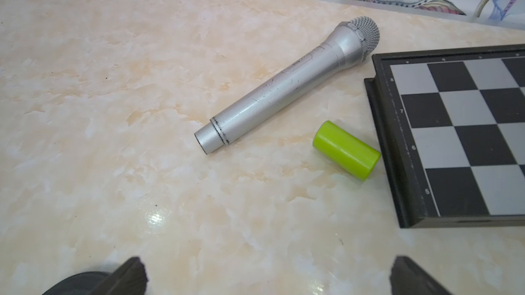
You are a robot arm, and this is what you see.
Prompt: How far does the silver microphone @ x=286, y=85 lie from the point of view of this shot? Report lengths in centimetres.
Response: I'd estimate 27.6 centimetres.

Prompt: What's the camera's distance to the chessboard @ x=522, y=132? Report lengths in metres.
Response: Approximately 0.226 metres.

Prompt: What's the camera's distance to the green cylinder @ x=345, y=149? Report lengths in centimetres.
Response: Depth: 24.2 centimetres.

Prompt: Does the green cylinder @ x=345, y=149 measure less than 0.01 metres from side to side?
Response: no

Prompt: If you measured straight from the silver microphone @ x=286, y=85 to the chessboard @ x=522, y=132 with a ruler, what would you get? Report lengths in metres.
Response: That's roughly 0.219 metres.

